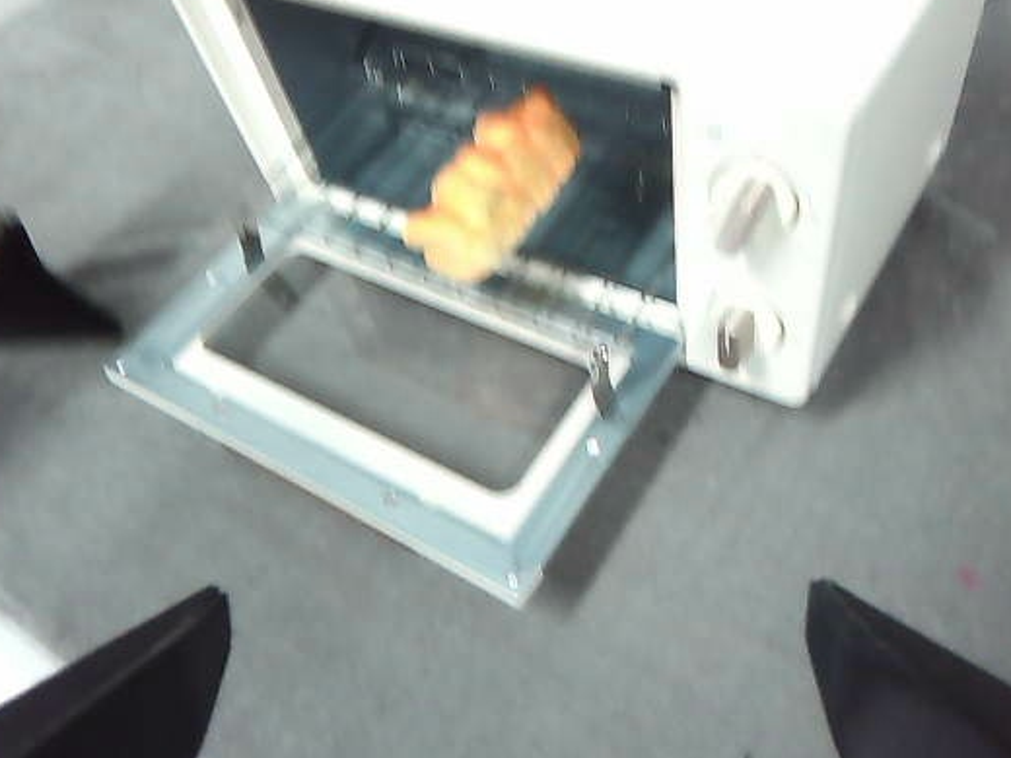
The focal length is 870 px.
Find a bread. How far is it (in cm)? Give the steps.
Location: (492, 179)
Opposite edges: (434, 271), (556, 105)
Span in the image = √((556 - 434)² + (271 - 105)²) = 206 px
Actual span ≈ 10.7 cm
Depth = focal length · actual span / span in the image = 870 · 10.7 / 206 = 45.2 cm
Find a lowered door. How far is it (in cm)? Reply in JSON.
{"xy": [368, 484], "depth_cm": 44.9}
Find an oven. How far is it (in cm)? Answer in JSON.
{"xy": [813, 55], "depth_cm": 31.5}
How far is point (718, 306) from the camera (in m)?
0.41
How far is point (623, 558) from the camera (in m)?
0.44
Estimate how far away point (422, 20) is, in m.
0.38
